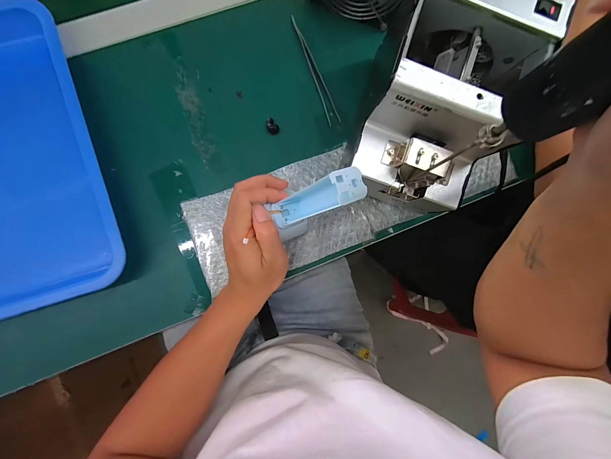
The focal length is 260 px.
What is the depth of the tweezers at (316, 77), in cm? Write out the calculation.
Edges: (290, 15), (332, 126)
Actual span parallel to the image plane ≈ 15.2 cm
Span in pixels = √((332 − 290)² + (126 − 15)²) = 119 px
Depth = focal length × actual span / span in pixels = 260 × 15.2 / 119 = 33.2 cm
